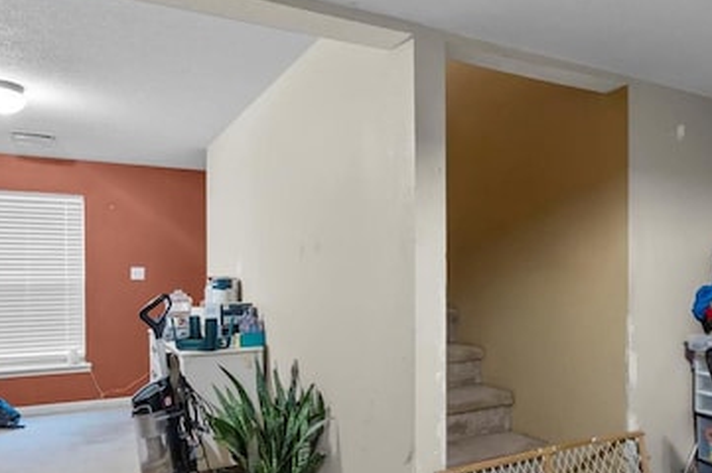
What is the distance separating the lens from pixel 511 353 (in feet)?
10.1

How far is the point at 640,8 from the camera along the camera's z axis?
1910 mm

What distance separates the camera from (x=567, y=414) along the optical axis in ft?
8.91

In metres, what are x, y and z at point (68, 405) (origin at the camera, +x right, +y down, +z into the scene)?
(-2.59, 1.54, 5.30)

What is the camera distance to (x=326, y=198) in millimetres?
2685

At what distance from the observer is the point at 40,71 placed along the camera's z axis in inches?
123

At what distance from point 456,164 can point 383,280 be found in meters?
1.59

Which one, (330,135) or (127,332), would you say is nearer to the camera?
(330,135)

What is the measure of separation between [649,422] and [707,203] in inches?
43.6

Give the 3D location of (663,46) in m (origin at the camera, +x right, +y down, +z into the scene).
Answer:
(1.18, -0.73, 2.21)

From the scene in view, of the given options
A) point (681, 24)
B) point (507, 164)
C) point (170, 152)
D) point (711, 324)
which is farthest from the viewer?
point (170, 152)

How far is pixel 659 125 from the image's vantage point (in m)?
2.63

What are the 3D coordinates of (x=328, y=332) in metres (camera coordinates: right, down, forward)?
(-0.12, 0.44, 2.64)

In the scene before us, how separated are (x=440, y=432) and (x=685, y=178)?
1723mm

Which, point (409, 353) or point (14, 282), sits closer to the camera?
point (409, 353)

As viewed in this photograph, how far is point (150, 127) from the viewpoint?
14.0ft

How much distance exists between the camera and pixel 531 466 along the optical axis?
2192mm

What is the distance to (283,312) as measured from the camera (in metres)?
3.18

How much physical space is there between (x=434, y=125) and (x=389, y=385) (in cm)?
97

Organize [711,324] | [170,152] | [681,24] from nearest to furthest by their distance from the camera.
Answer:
[681,24], [711,324], [170,152]

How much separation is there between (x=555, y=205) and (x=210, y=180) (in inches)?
118

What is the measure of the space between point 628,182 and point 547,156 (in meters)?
0.49
